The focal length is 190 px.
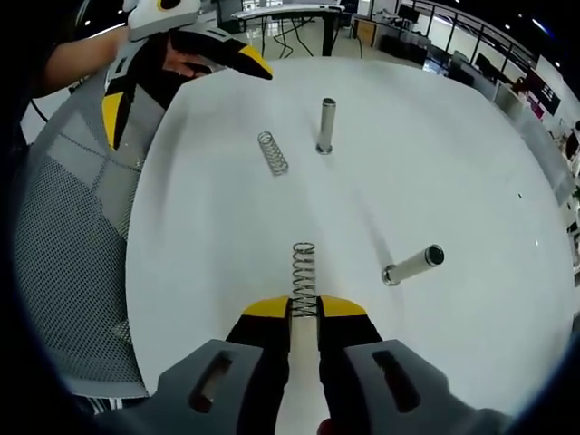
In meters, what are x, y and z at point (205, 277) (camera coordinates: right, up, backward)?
(-0.069, -0.047, -0.127)

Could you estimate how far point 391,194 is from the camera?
6.32 inches

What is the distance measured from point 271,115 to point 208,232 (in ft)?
0.534

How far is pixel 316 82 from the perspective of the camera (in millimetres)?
270

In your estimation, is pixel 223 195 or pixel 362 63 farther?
pixel 362 63

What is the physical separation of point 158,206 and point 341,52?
3.157 metres

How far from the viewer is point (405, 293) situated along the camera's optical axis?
11.9cm

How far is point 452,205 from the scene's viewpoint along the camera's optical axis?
155 mm

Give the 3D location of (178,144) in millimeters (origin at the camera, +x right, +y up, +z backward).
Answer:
(-153, 91, -202)

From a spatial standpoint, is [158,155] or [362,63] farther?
[362,63]

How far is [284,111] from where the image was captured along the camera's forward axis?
8.78 inches

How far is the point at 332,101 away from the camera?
13.7 cm

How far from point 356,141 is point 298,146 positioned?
0.065 m

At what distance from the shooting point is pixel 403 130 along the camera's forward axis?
0.687 ft

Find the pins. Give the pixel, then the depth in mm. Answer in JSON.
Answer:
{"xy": [326, 126], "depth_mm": 157}

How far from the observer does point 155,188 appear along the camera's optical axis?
0.169 metres

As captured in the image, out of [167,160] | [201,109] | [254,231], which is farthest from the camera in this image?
[201,109]

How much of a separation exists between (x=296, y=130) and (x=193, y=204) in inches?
5.34
